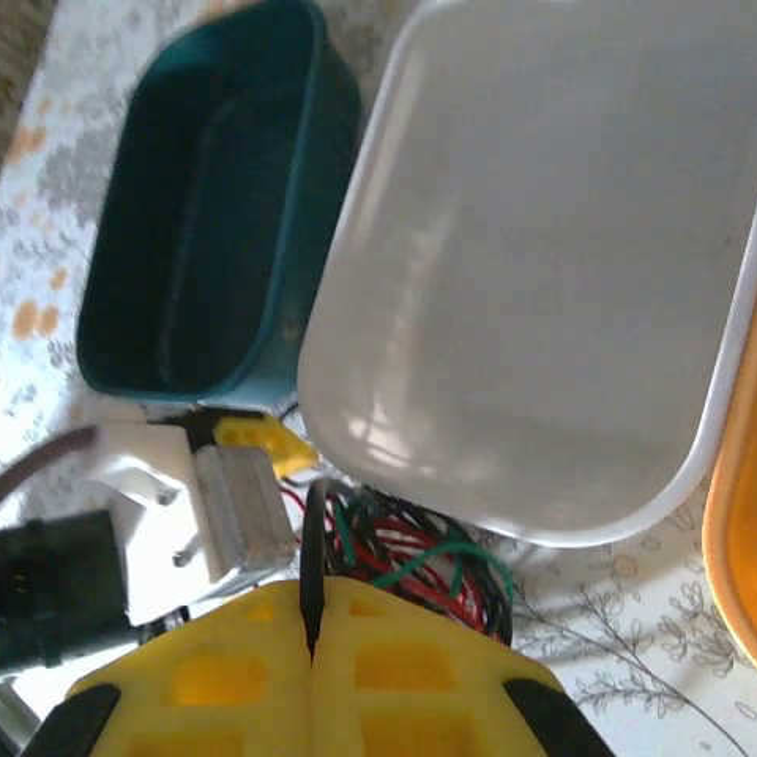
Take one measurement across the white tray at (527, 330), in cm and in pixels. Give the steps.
True span ≈ 17.0 cm
Edges: (351, 190), (754, 293)
Span in the image = √((754 − 351)² + (293 − 190)²) = 416 px
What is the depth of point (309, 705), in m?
0.060
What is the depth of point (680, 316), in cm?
25.3
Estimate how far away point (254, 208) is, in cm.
41.3
